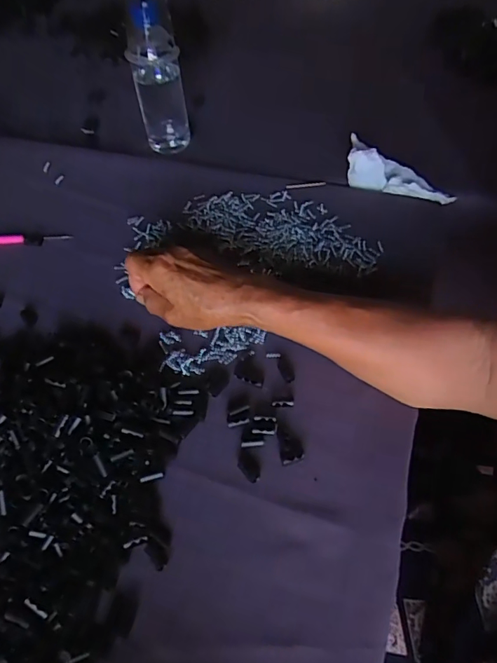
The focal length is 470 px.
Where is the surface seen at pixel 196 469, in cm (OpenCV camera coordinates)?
(-4.0, 10.6, 36.3)

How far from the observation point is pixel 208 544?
33.2cm

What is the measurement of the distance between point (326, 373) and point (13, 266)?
1.134 ft

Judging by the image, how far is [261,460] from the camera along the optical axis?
367 mm

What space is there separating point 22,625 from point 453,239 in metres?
0.573

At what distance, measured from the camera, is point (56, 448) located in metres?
0.356

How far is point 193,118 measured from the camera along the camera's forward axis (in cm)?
68.1

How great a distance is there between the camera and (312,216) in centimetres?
53.0

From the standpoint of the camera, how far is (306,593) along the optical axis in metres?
0.314

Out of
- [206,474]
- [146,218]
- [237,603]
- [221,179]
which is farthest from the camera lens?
[221,179]

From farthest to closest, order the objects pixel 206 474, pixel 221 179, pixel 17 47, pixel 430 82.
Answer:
1. pixel 17 47
2. pixel 430 82
3. pixel 221 179
4. pixel 206 474

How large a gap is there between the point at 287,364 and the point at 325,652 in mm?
209

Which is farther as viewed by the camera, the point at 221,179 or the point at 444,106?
the point at 444,106

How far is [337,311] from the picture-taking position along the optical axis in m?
0.378

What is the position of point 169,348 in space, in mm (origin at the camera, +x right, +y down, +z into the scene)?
(-72, 16, 430)

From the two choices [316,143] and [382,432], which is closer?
[382,432]

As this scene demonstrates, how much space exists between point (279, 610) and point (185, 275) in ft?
0.822

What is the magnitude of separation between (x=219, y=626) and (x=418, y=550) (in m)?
0.205

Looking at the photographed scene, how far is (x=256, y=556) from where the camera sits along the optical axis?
0.327 metres

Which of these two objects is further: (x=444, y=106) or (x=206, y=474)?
(x=444, y=106)

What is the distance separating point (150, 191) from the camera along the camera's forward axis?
56.6 cm

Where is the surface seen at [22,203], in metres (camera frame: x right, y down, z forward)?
(-0.274, -0.155, 0.565)

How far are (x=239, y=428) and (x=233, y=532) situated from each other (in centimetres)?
7.8
